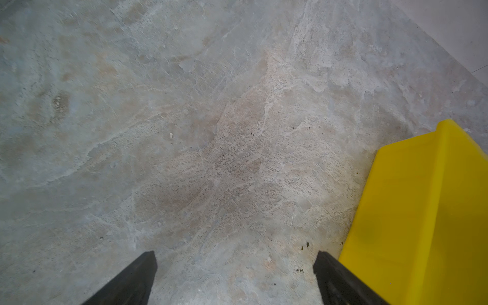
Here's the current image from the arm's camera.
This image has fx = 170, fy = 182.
Input: How far left or right of the fingertips is the bin @ (422, 211)? I need it in m.
Output: Close to 0.164 metres to the right.
Input: How far does the TCP still need to travel forward to reach the level of the bin @ (422, 211)? I need it in m.
Output: 0.051 metres in the pointing direction.
